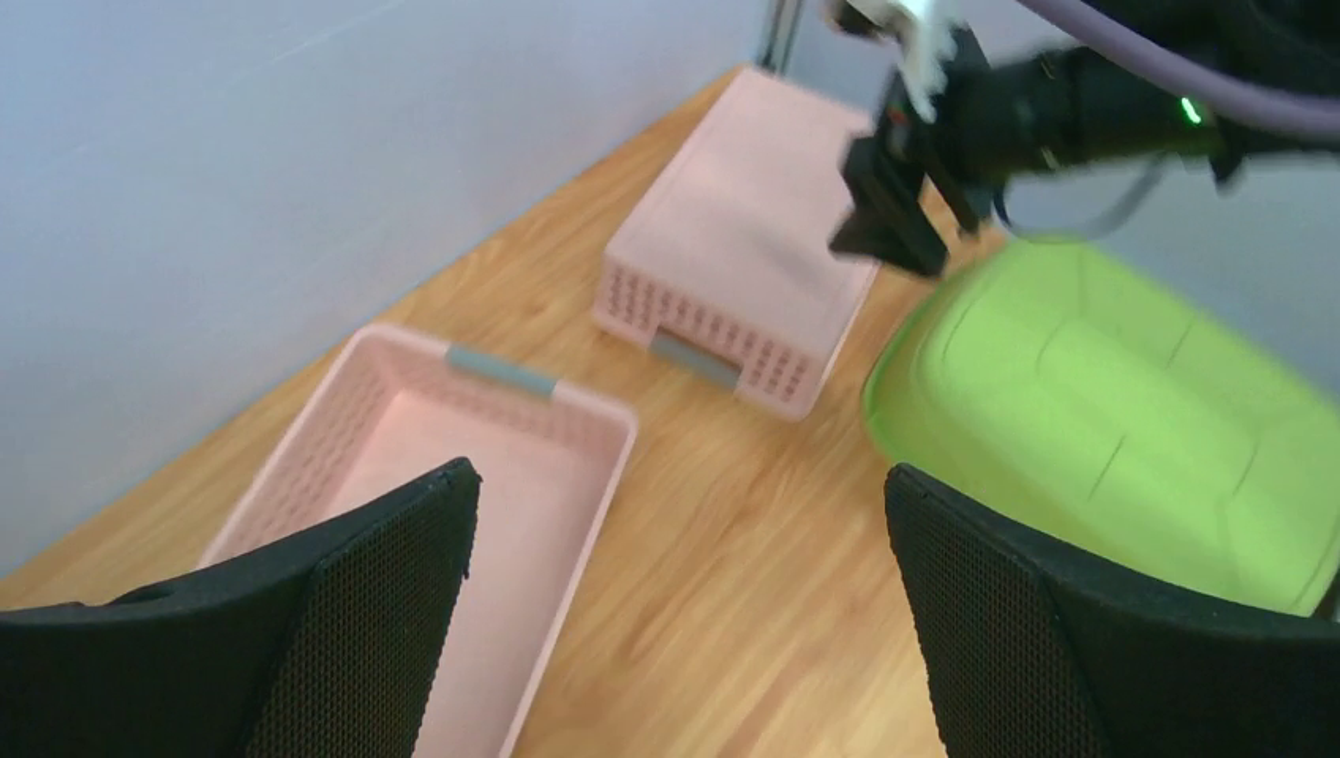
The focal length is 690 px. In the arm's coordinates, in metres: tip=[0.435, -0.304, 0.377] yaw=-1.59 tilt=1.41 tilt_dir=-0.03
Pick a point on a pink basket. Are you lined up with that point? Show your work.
Pink basket: pixel (732, 296)
Spot straight below the gripper: (646, 684)
Error right in the image ≈ 0.050 m
Error up in the image ≈ 0.263 m
Image right, in the arm's axes = (cos(yaw), sin(yaw)) = (cos(-1.59), sin(-1.59)) = (-0.019, -1.000)
Image up, in the arm's axes = (-sin(yaw), cos(yaw)) = (1.000, -0.019)
Move = error right × image right + error up × image up = 0.050 × (-0.019, -1.000) + 0.263 × (1.000, -0.019) = (0.262, -0.055) m
Target = tip + move = (0.435, -0.304) + (0.262, -0.055) = (0.697, -0.359) m
Length of the move = √(0.262² + (-0.055)²) = 0.268 m
Lined up (within 0.02 m)? 0.268 ≥ 0.02, so no
